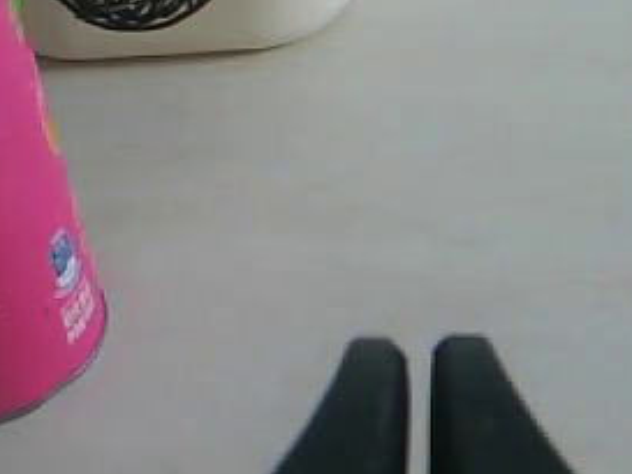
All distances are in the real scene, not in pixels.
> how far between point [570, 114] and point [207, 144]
13.7 cm
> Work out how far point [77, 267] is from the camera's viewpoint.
33.8 cm
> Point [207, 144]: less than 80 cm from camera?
yes
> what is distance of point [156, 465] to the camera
32.6 cm
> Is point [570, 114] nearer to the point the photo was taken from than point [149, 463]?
no
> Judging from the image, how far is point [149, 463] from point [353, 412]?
23.6 cm
